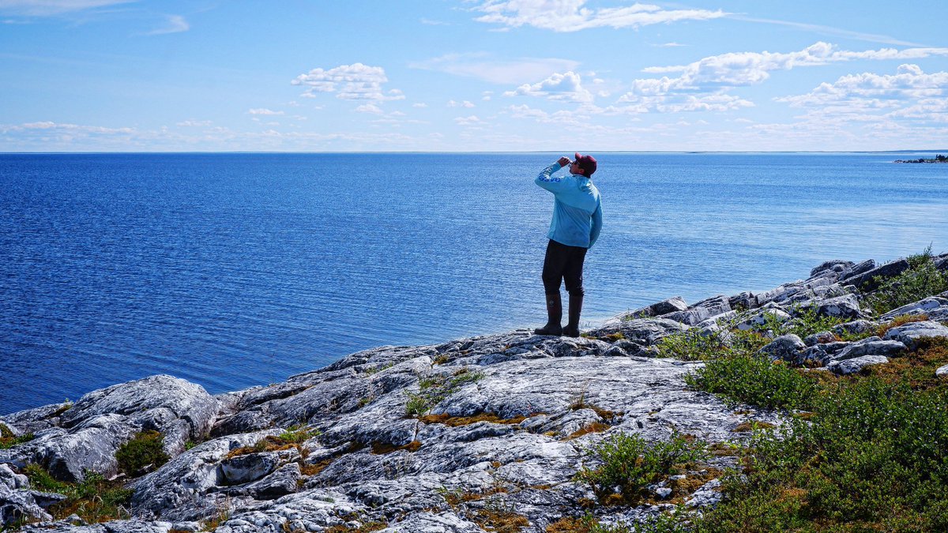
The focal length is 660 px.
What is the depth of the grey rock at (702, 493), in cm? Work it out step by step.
Edges: (686, 506), (720, 483)
Actual size ≈ 39.4 cm
Size in pixels = sqrt((720 - 686)^2 + (506 - 483)^2) = 41 px
Distance = focal length * actual size / size in pixels = 660 * 39.4 / 41 = 634.2 cm
